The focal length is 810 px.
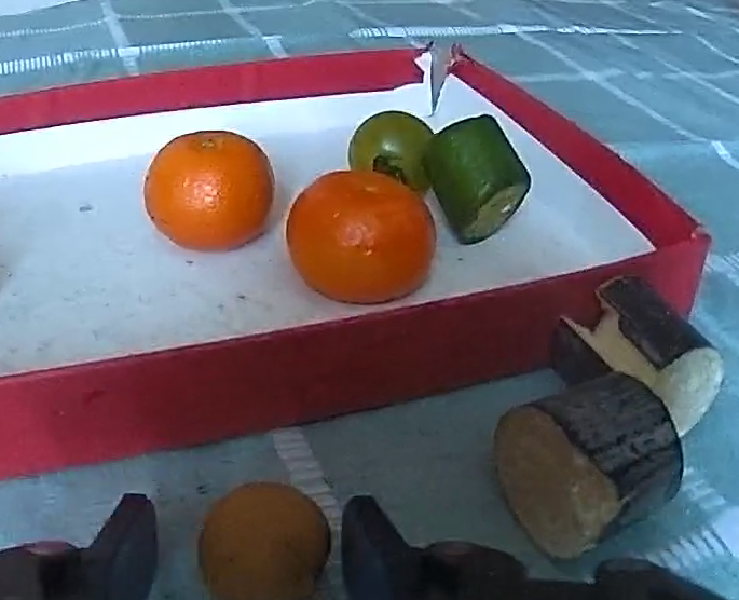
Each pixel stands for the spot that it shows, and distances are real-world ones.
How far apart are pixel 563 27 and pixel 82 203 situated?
418 mm

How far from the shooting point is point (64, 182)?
0.299 meters

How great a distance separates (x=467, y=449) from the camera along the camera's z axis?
0.637ft

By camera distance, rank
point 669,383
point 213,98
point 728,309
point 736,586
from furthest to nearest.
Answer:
point 213,98
point 728,309
point 669,383
point 736,586

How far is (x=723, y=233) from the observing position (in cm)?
30.5

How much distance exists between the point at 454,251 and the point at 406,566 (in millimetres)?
180

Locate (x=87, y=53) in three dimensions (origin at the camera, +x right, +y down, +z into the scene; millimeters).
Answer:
(-166, -150, 447)

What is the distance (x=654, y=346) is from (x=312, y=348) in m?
0.082

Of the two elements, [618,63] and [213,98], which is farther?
[618,63]

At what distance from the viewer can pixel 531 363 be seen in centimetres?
21.5

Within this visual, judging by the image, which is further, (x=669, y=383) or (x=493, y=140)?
(x=493, y=140)

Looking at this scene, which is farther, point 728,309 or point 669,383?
point 728,309

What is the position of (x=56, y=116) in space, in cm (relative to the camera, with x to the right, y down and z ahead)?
(-12.7, -7.7, 30.6)

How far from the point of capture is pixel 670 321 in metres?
0.192

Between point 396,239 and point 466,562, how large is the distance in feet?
0.464

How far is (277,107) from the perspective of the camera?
1.125 feet

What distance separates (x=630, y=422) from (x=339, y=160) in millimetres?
198

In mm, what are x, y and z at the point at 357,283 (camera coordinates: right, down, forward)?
(-3, -5, 232)

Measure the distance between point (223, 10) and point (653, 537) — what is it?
0.504 m

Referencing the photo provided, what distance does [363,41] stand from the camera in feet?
1.634

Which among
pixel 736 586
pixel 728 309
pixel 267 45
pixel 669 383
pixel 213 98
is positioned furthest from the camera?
pixel 267 45

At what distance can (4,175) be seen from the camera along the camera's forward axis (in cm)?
30.3

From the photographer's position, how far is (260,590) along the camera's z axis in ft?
0.462
